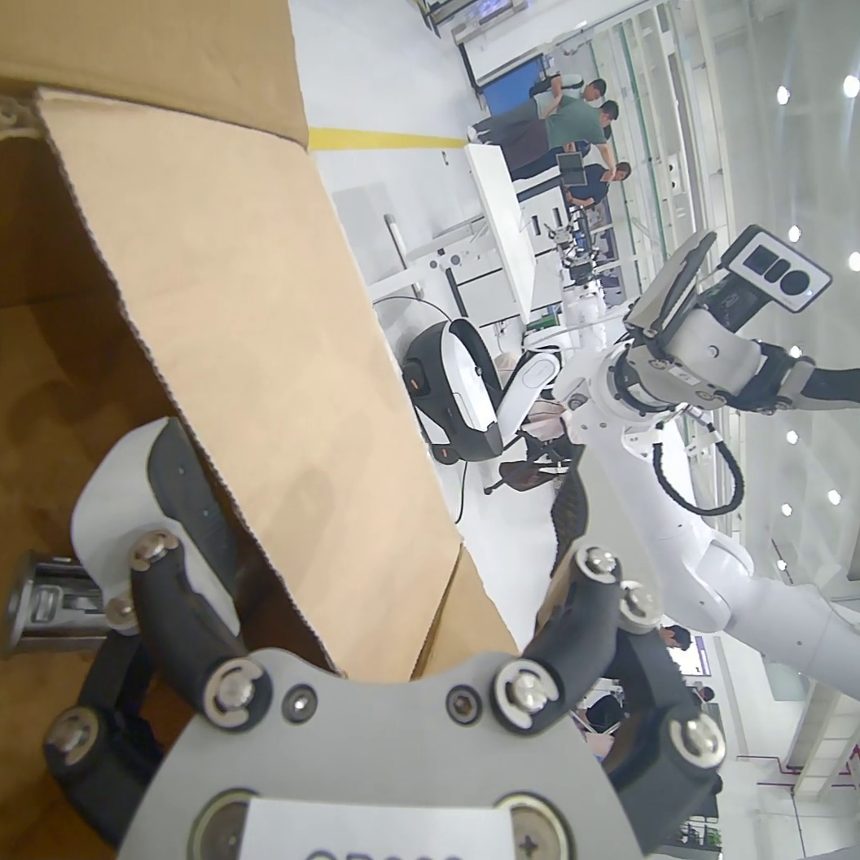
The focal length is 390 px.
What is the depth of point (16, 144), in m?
0.09
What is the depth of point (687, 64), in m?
4.44
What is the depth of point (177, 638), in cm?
6.4
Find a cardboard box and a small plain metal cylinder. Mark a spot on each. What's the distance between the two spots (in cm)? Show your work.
Cardboard box: pixel (262, 348), depth ≈ 13.2 cm
Small plain metal cylinder: pixel (52, 610), depth ≈ 15.4 cm
Difference in the image plane ≈ 14.1 cm
Depth difference = 15.4 - 13.2 = 2.2 cm
Total distance = √(difference in the image plane² + depth difference²) = √(14.1² + 2.2²) = 14.3 cm
